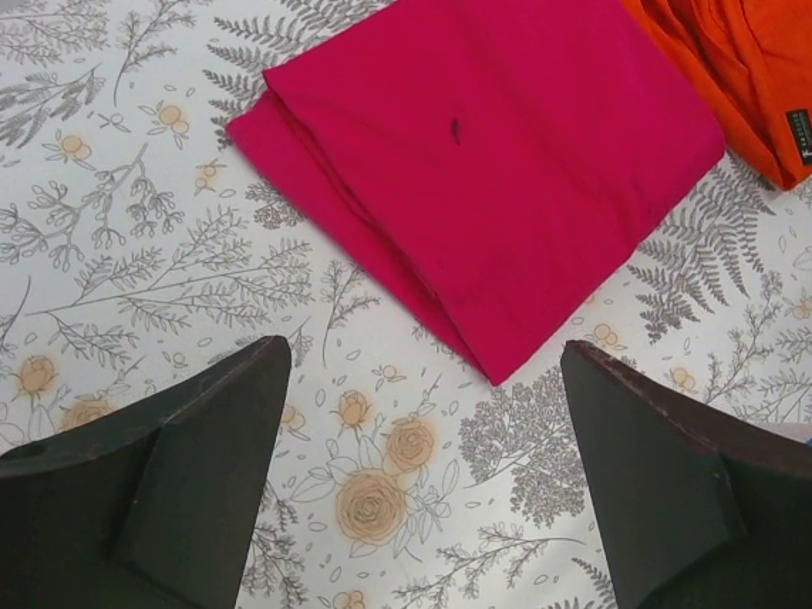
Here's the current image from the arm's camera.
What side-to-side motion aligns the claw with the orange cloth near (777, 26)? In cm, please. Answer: Right by 24.2 cm
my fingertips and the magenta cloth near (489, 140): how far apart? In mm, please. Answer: 228 mm
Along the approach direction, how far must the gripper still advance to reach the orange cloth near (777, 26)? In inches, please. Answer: 12.0 in
